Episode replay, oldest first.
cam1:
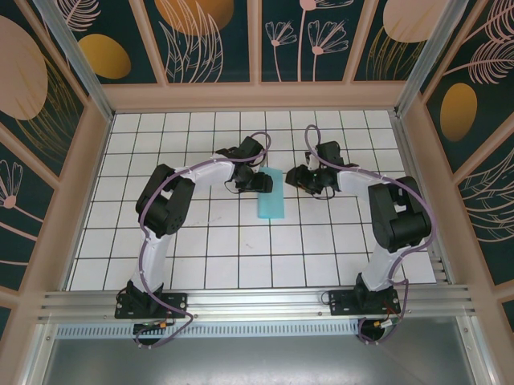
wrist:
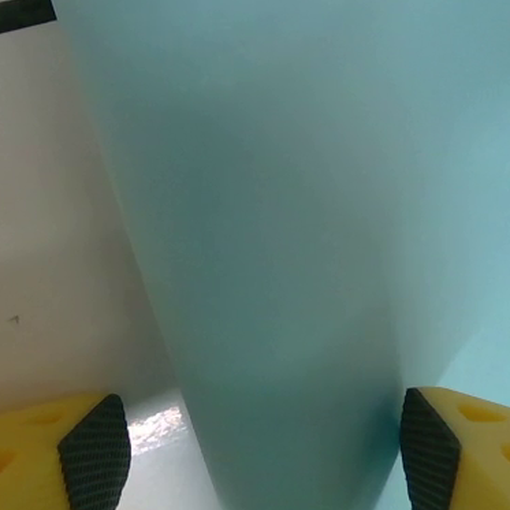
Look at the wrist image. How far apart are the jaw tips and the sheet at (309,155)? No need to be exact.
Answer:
4 cm
